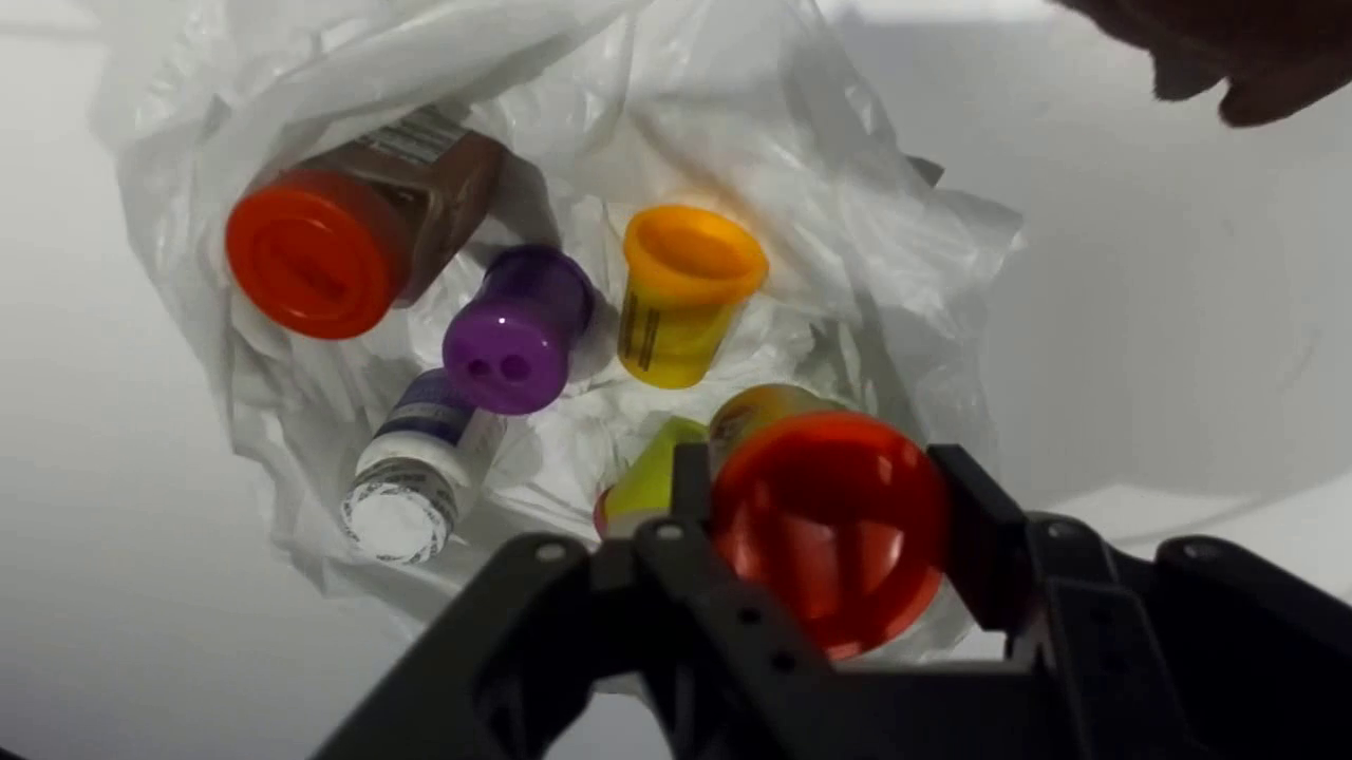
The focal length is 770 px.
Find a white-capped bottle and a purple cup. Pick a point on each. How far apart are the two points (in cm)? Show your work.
White-capped bottle: pixel (407, 496), depth ≈ 27.6 cm
Purple cup: pixel (512, 354), depth ≈ 27.0 cm
Offset in the image plane ≈ 6.4 cm
Depth offset = 27.6 - 27.0 = 0.6 cm
Straight-line distance = √(offset in the image plane² + depth offset²) = √(6.4² + 0.6²) = 6.4 cm
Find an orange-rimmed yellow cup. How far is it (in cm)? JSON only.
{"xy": [676, 318], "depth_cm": 26.8}
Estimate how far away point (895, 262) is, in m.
0.25
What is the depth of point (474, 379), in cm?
27.8
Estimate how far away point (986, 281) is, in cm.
24.4
